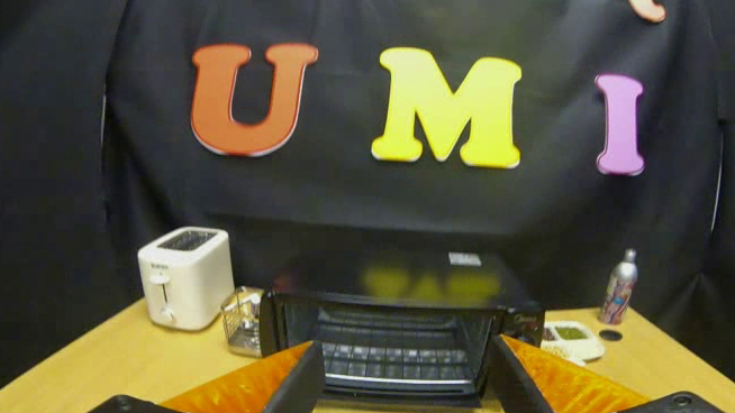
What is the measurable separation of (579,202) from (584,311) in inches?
11.49

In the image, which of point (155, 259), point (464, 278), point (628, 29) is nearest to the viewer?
point (464, 278)

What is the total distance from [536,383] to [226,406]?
102 millimetres

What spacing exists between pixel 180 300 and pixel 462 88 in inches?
28.99

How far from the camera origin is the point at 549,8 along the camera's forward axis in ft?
2.330

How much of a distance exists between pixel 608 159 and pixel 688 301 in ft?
1.816

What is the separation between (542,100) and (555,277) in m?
0.490

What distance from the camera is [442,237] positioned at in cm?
76.6

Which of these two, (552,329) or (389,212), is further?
(389,212)

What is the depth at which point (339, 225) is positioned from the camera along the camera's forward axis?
77.3 centimetres

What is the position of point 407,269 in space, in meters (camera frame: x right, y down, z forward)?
(0.051, 0.095, 0.465)

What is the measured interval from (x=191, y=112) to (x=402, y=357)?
28.16 inches

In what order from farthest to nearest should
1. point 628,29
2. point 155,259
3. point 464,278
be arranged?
point 628,29, point 155,259, point 464,278

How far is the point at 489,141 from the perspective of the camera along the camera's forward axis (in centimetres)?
75.1

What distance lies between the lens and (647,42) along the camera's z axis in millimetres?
667

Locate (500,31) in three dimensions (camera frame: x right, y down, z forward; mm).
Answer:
(307, -476, 721)

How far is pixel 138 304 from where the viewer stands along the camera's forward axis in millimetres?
596

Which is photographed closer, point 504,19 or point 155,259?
point 155,259

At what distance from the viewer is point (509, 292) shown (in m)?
0.394

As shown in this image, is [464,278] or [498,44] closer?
[464,278]

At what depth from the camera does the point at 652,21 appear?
658 millimetres

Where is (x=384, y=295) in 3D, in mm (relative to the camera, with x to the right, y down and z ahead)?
(17, 111, 383)

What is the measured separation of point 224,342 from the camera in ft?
1.735
